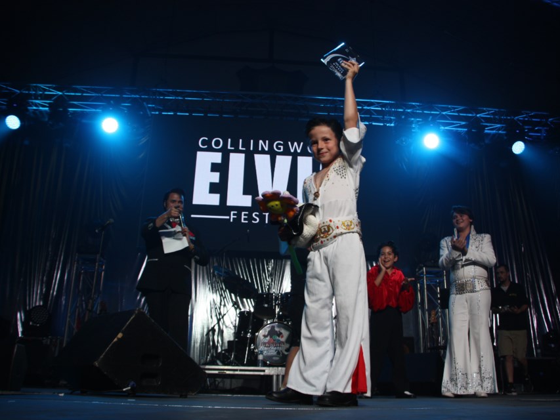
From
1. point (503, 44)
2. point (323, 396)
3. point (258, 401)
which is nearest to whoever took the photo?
point (323, 396)

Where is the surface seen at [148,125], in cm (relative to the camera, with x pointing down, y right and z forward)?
(-155, -240, 922)

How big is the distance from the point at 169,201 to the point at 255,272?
4.15 m

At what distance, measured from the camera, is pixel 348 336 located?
2494 mm

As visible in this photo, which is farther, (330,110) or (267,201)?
(330,110)

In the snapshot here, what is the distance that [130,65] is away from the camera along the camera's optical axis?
9.75 m

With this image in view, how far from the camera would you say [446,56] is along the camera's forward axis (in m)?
9.26

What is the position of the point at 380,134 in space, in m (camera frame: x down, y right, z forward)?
(-1.39, 1.86, 9.27)

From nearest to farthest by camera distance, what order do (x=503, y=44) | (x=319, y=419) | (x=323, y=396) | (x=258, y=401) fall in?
(x=319, y=419) < (x=323, y=396) < (x=258, y=401) < (x=503, y=44)

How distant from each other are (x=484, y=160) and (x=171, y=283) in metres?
7.35

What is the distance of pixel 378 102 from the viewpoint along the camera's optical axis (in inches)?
347

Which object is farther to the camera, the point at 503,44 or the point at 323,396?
the point at 503,44

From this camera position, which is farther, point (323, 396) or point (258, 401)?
point (258, 401)

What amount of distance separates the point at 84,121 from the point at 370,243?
5559 mm

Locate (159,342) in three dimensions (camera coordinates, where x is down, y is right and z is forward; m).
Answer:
(0.84, -0.76, 3.21)

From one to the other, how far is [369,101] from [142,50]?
444 cm

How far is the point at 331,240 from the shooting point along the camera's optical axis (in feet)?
8.58

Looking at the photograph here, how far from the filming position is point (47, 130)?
935 cm

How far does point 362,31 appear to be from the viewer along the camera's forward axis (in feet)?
30.9

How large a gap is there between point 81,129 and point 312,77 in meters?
4.48

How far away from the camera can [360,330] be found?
2517 mm

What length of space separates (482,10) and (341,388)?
7.38 m

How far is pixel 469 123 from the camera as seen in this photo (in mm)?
8920
